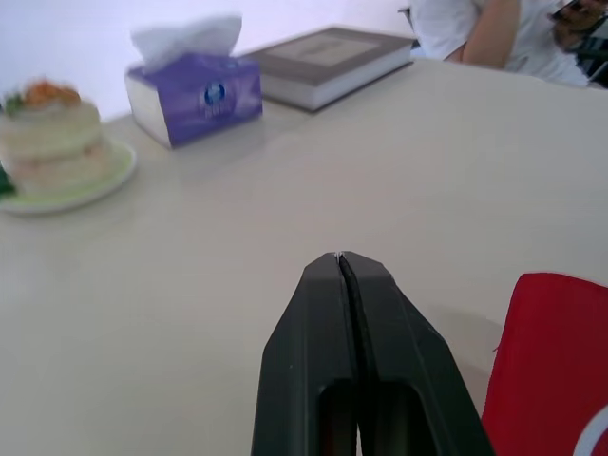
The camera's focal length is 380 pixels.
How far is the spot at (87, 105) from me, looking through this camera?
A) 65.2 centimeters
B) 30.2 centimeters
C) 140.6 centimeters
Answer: B)
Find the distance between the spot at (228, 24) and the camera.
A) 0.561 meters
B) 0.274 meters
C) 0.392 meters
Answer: C)
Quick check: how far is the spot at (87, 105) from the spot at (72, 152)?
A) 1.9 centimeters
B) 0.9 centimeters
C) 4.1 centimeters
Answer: C)
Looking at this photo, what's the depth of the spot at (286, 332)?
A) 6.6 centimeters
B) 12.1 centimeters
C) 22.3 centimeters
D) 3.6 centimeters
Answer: A)
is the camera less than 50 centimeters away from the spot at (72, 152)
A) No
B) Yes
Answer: B)
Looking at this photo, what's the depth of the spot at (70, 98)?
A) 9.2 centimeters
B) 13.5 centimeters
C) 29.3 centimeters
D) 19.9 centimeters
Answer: C)
